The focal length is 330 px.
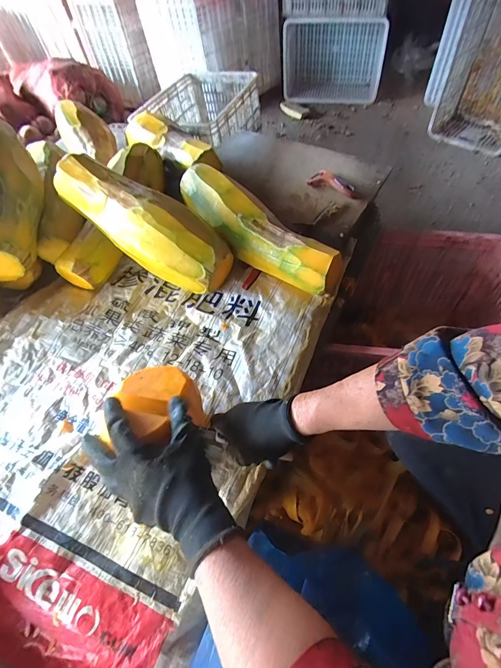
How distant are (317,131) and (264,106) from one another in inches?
16.24

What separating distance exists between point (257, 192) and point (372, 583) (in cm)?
83.4

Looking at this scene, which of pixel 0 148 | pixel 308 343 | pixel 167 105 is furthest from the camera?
pixel 167 105

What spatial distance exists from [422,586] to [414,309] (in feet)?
2.114

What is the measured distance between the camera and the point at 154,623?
14.35 inches

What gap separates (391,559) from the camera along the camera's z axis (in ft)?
1.978

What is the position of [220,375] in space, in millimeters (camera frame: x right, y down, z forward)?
(-46, 67, 536)

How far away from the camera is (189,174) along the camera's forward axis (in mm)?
682

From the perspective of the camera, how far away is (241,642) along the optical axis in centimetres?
22.9

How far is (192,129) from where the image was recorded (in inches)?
49.56

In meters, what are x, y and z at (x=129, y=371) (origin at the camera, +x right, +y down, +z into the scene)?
(-0.196, 0.063, 0.557)

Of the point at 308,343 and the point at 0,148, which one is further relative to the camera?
the point at 0,148

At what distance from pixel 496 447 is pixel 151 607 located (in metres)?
0.396

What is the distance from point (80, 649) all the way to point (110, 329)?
43.7cm

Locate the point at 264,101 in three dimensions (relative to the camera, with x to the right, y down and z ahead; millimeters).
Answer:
(106, -1560, 2278)

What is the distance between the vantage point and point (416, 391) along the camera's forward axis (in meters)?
0.283

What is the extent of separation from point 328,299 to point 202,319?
23.4 cm

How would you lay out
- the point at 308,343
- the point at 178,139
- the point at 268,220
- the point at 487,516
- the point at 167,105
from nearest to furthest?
the point at 487,516, the point at 308,343, the point at 268,220, the point at 178,139, the point at 167,105

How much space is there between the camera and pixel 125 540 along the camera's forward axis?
1.355 feet

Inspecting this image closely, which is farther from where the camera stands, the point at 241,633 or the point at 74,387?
the point at 74,387

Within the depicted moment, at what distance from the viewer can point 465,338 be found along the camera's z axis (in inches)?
10.74

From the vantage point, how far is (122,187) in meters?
0.591

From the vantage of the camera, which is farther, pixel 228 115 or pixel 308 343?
pixel 228 115
